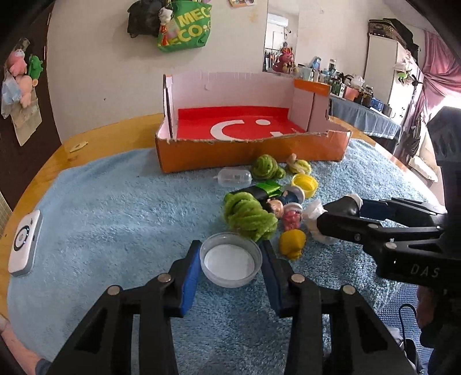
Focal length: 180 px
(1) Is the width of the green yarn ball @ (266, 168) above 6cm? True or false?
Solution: False.
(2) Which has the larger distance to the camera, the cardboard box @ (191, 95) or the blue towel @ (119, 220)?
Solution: The cardboard box.
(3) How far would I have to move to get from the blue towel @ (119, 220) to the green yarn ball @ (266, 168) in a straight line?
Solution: 16.1cm.
